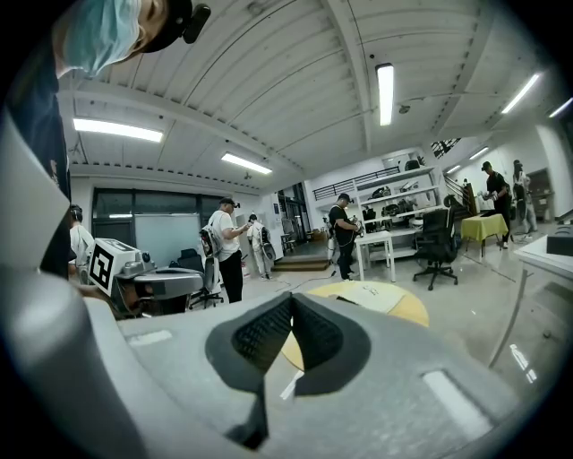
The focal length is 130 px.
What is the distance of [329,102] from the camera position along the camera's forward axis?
165.2cm

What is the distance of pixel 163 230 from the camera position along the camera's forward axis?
2.544m

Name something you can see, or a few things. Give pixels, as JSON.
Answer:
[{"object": "bag", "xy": [369, 293]}, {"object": "table", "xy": [407, 308]}]

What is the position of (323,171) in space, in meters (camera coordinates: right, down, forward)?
(1.027, -1.601, 3.797)

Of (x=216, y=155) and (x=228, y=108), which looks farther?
(x=216, y=155)

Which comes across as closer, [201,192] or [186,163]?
[186,163]

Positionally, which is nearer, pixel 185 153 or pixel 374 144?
pixel 185 153

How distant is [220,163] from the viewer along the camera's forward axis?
2812mm

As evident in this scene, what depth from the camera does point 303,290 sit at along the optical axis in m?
2.335

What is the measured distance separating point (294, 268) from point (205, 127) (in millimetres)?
3648

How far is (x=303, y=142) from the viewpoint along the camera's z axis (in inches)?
105.07

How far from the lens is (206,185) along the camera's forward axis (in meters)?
3.313

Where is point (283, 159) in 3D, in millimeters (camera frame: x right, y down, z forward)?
(-135, -1616, 3097)

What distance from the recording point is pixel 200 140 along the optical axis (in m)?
1.911

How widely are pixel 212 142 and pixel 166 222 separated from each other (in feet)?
7.292

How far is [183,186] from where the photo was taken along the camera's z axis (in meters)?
2.856

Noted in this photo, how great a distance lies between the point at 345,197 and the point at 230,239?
197.1cm

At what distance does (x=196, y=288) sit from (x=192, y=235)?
12.601ft
